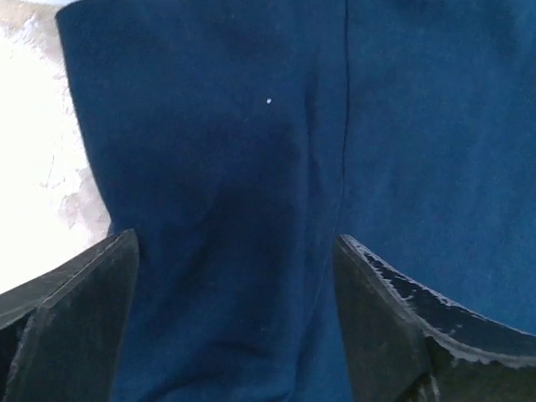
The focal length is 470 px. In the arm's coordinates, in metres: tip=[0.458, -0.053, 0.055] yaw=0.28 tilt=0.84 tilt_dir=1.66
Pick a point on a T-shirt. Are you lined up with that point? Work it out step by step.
T-shirt: pixel (420, 85)
Going straight down, the gripper lands at: (220, 227)
Error right in the picture: about 0.084 m
Error up in the picture: about 0.058 m
Picture right, in the arm's axes = (cos(yaw), sin(yaw)) = (cos(0.28), sin(0.28)) = (0.961, 0.276)
Picture up, in the arm's axes = (-sin(yaw), cos(yaw)) = (-0.276, 0.961)
Move = error right * picture right + error up * picture up = 0.084 * (0.961, 0.276) + 0.058 * (-0.276, 0.961) = (0.065, 0.079) m
Target = tip + move = (0.458, -0.053) + (0.065, 0.079) = (0.523, 0.026) m
Length of the move = sqrt(0.065^2 + 0.079^2) = 0.102 m
Lined up (within 0.02 m)? 0.102 >= 0.02, so no
